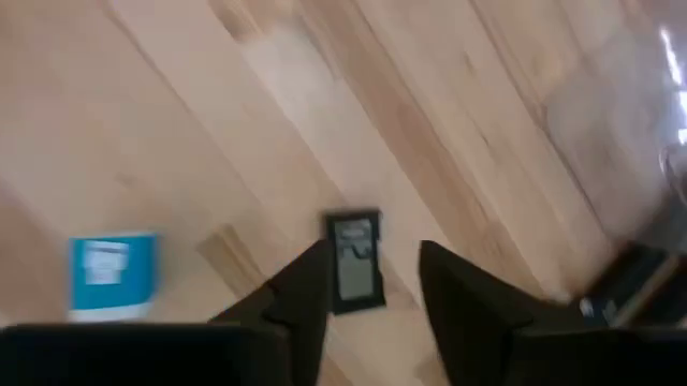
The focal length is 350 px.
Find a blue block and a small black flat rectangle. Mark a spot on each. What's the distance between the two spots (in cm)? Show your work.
Blue block: at (111, 272), depth: about 15.0 cm
Small black flat rectangle: at (354, 261), depth: about 21.2 cm
Offset across the image: about 10.8 cm
Depth offset = 21.2 - 15.0 = 6.2 cm
Straight-line distance = sqrt(offset across the image^2 + depth offset^2) = sqrt(10.8^2 + 6.2^2) = 12.5 cm
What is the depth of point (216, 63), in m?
0.190
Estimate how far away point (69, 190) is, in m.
0.172
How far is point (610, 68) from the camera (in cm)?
27.7
